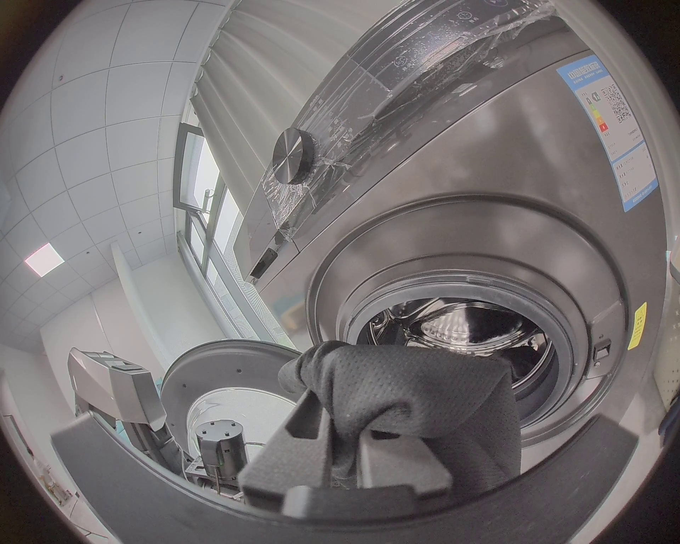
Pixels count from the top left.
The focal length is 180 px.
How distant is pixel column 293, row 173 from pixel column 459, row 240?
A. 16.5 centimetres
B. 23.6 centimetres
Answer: A
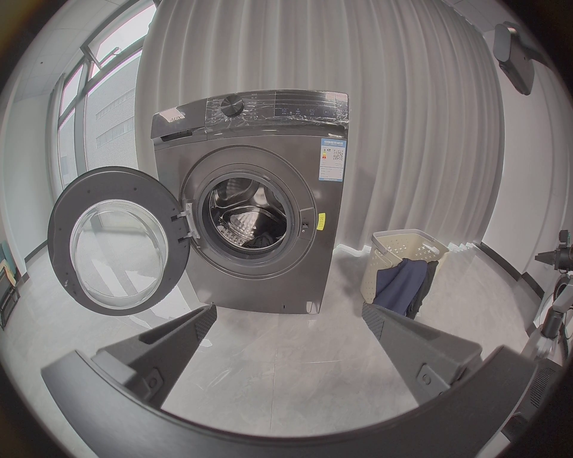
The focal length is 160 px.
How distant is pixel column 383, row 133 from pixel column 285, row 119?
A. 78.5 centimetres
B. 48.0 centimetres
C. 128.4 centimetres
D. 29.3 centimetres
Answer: A
